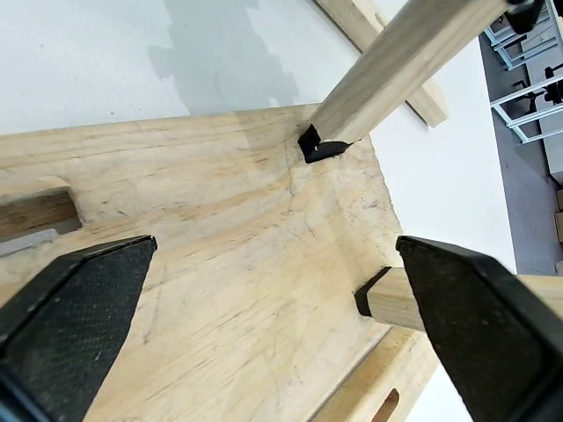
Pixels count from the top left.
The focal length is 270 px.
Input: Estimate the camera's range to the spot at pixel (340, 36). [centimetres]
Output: 21.9 cm
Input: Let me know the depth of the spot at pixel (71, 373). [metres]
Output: 0.063 m
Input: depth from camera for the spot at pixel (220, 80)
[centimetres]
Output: 15.2 cm
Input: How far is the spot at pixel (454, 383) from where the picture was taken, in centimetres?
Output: 6.8 cm
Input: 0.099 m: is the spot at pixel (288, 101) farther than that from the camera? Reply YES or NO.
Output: YES
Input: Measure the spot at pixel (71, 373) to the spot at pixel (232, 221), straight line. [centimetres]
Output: 7.8 cm
